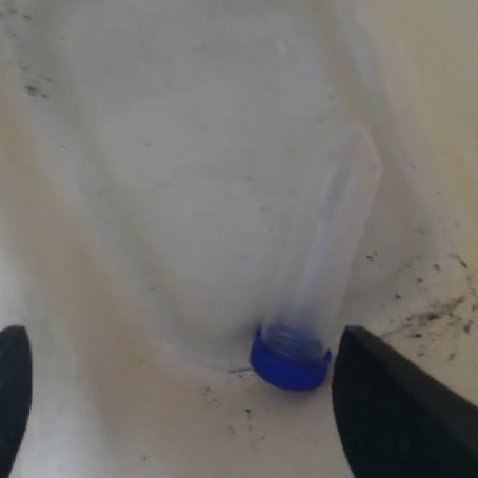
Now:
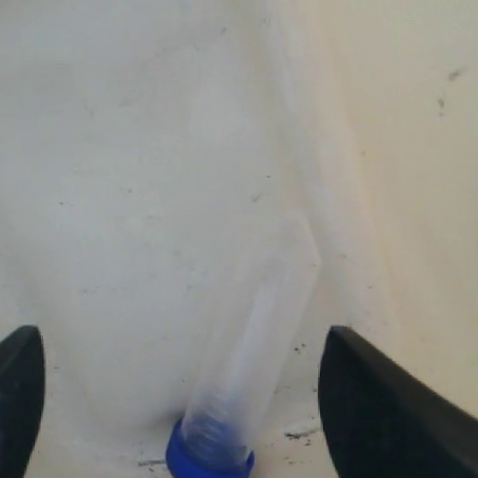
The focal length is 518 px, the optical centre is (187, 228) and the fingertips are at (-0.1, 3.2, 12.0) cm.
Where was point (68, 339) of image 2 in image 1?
[160, 264]
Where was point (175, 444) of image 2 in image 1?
[257, 347]
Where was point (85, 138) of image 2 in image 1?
[165, 86]
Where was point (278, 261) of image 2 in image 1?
[341, 173]
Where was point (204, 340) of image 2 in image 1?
[276, 255]
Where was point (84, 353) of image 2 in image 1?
[174, 275]
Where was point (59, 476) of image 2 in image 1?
[161, 380]
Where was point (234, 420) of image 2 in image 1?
[306, 325]
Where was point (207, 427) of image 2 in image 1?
[283, 334]
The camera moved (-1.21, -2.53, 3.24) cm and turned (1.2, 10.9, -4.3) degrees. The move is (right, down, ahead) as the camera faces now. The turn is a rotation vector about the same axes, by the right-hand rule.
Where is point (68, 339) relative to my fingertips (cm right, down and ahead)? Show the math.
In image 1: (160, 264)
Lens distortion: small
Corrected for the turn = (160, 264) rotated by (-1.2, -10.9, 4.3) degrees = (56, 270)
Shift in y = 270 - 339 = -69 px
Pixels from centre = 270 - 228 = 42 px
Depth = (focal length * move down - pixels from centre * move ahead) / shift = (518 * (-2.53) - 42 * 3.24) / (-69) = (-1310.54 - 136.08) / (-69) = -1446.62 / (-69) = 21.0 cm
Right of the camera = (x - centre x) * depth / focal length = (68 - 187) * 21.0 / 518 = -4.8 cm
Down from the camera = (y - centre y) * depth / focal length = (339 - 228) * 21.0 / 518 = 4.5 cm
From the fingertips = (right, down, depth) - fingertips = (-4.8, 4.5, 21.0) - (-0.1, 3.2, 12.0) = (-4.7, 1.3, 9.0) cm
Would the fingertips close on that exact spot? no
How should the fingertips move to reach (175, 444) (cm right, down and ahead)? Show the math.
In image 1: (257, 347)
Lens distortion: small
Corrected for the turn = (257, 347) rotated by (-1.2, -10.9, 4.3) degrees = (149, 359)
Shift in y = 359 - 444 = -85 px
Pixels from centre = 359 - 228 = 131 px
Depth = (focal length * move down - pixels from centre * move ahead) / shift = (518 * (-2.53) - 131 * 3.24) / (-85) = (-1310.54 - 424.44) / (-85) = -1734.98 / (-85) = 20.4 cm
Right of the camera = (x - centre x) * depth / focal length = (175 - 187) * 20.4 / 518 = -0.5 cm
Down from the camera = (y - centre y) * depth / focal length = (444 - 228) * 20.4 / 518 = 8.5 cm
From the fingertips = (right, down, depth) - fingertips = (-0.5, 8.5, 20.4) - (-0.1, 3.2, 12.0) = (-0.4, 5.3, 8.4) cm
Would the fingertips close on that exact spot? no
